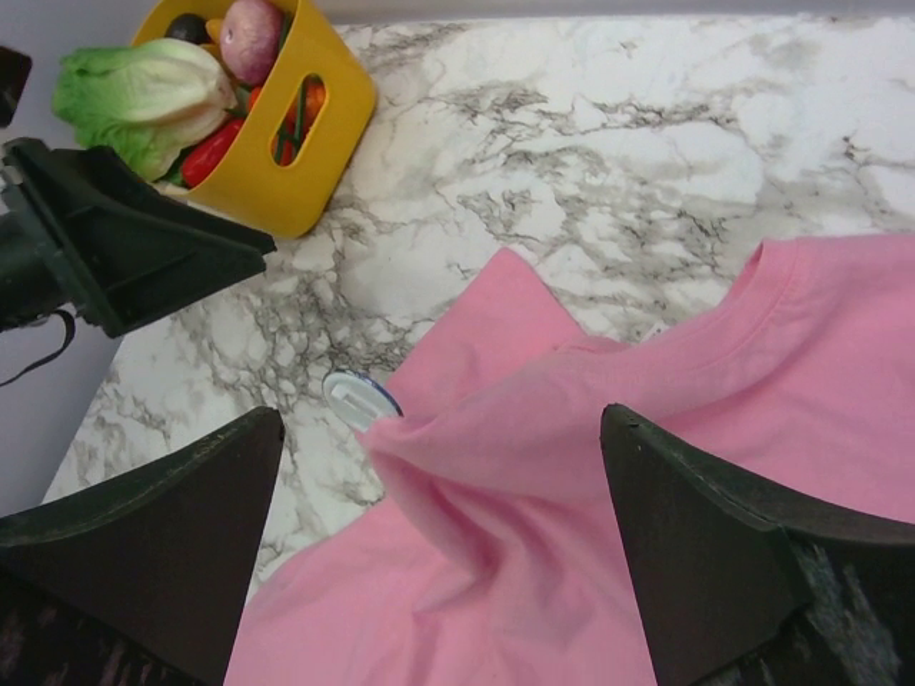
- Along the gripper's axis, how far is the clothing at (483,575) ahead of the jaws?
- 24mm
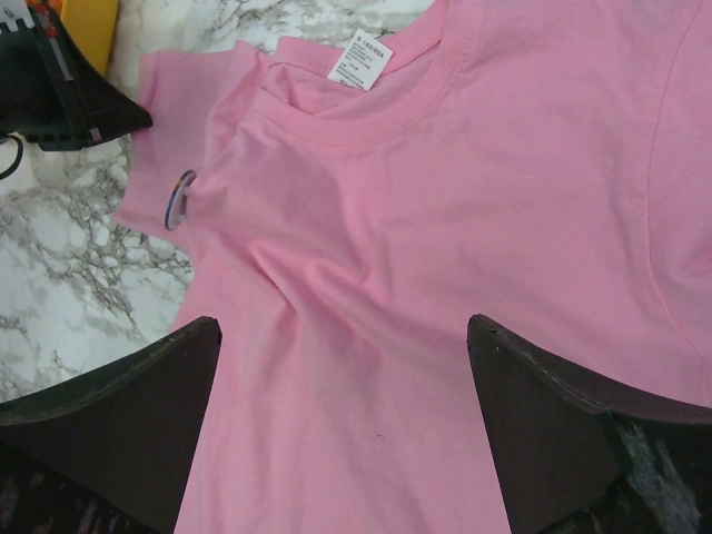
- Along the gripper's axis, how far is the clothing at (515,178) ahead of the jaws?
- 135mm
